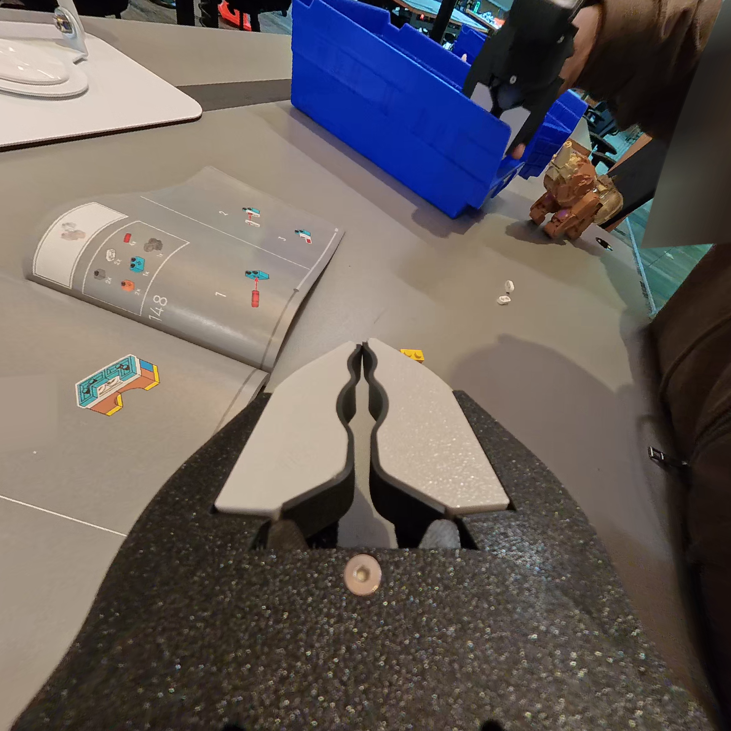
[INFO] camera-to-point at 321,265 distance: 226 mm
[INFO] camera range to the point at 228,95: 354 mm
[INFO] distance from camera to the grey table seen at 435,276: 295 mm
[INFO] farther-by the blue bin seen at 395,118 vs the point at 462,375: 104 mm
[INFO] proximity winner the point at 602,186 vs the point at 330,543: the point at 330,543
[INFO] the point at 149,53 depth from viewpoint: 342 mm
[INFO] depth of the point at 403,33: 446 mm
